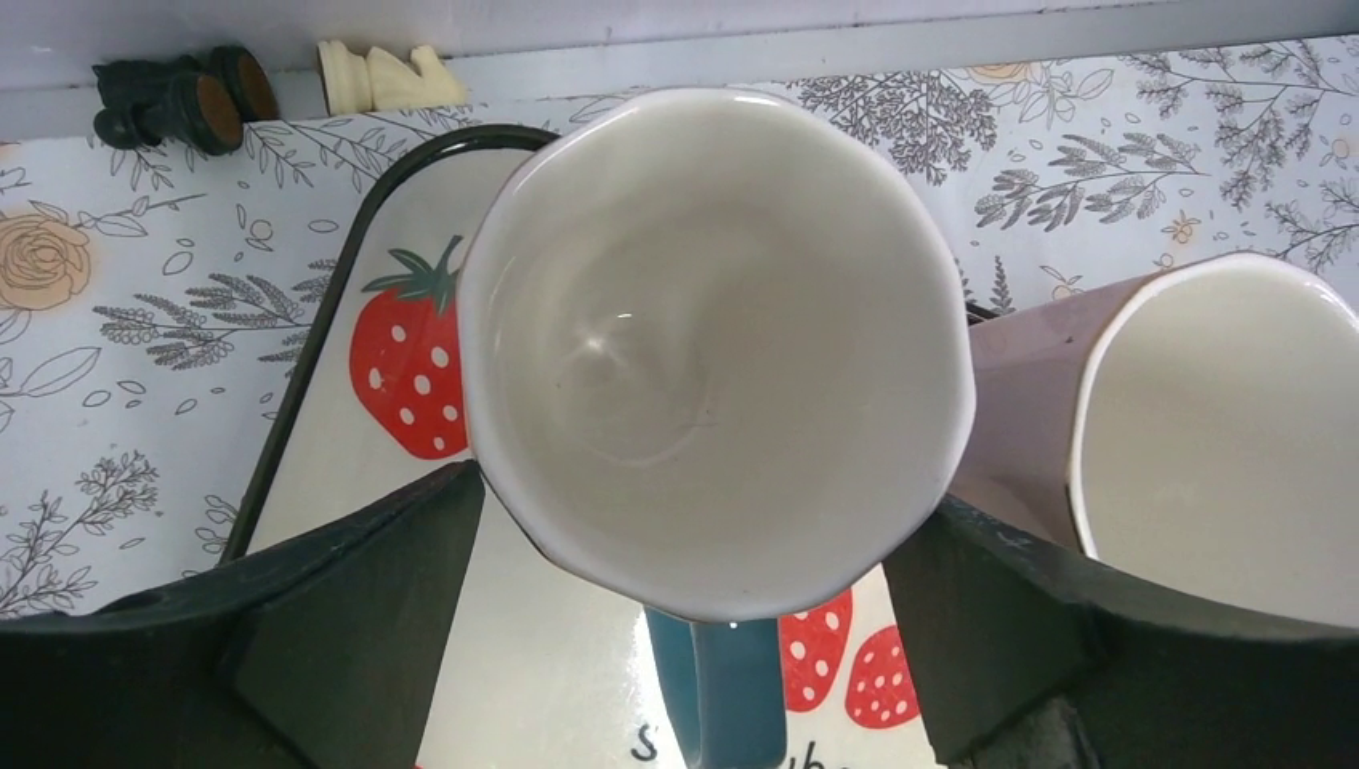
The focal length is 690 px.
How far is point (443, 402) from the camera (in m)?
0.201
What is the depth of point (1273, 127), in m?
0.286
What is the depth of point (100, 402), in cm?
18.5
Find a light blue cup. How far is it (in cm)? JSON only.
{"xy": [723, 215], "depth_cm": 12.1}
